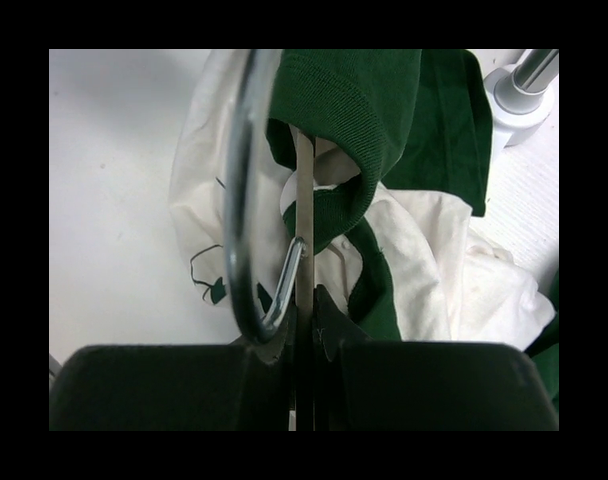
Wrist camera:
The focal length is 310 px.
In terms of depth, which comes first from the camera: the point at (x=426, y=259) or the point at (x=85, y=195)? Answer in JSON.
{"value": "point at (x=426, y=259)"}
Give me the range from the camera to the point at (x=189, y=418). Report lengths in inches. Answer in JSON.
{"value_in": 1.2}
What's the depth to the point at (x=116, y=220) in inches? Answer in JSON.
{"value_in": 10.7}
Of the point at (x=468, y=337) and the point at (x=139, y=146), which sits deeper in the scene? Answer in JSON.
{"value": "point at (x=139, y=146)"}
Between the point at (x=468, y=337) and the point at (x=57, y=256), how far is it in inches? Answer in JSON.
{"value_in": 12.9}
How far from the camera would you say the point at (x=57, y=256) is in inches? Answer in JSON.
{"value_in": 10.7}
